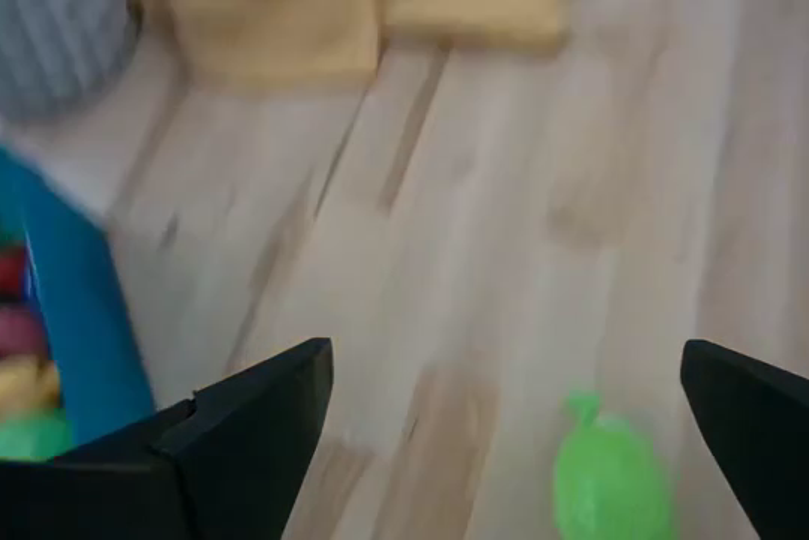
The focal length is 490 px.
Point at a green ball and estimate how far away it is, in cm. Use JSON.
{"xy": [613, 500], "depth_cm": 19.9}
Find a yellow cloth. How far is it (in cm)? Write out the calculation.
Location: (510, 23)
Edges: (384, 25), (565, 25)
Apparent size = 565 − 384 = 181 px
Actual size ≈ 12.1 cm
Distance from the camera = focal length × actual size ÷ apparent size = 490 × 12.1 ÷ 181 = 32.8 cm
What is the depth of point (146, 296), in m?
0.277
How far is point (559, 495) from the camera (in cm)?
20.0
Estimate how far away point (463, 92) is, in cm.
31.5
